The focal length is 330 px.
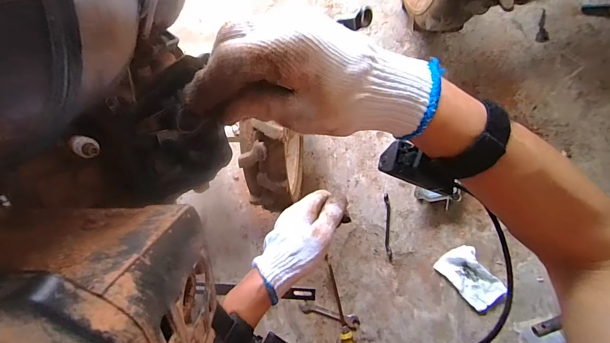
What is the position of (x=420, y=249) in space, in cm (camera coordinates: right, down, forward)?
(28.4, 19.1, 80.7)

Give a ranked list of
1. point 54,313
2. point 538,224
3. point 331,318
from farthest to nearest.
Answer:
point 331,318 → point 538,224 → point 54,313

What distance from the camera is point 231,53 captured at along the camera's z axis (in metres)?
0.200

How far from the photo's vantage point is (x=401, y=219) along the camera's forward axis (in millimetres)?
824

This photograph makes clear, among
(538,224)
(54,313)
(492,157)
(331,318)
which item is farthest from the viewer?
(331,318)

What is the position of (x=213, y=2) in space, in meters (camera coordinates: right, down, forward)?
(-0.266, -0.491, 0.950)

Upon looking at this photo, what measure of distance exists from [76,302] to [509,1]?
1.301 metres

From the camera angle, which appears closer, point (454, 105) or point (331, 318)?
point (454, 105)

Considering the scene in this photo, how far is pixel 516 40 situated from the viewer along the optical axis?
3.297ft

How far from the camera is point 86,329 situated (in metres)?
0.119

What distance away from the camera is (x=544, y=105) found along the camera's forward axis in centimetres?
96.0

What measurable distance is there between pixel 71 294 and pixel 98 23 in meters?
0.099

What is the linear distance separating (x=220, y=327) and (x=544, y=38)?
1225 mm

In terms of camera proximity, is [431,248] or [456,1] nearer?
[456,1]

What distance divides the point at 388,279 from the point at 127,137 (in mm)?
705

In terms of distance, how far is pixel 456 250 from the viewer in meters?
0.779

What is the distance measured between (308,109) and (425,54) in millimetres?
870

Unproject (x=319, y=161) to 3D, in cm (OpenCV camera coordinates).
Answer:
(3.8, -2.6, 86.8)

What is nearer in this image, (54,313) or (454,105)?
(54,313)

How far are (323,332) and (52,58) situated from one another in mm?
787

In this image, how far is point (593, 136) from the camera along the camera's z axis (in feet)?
2.853

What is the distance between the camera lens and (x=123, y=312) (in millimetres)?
129

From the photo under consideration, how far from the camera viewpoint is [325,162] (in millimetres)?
866
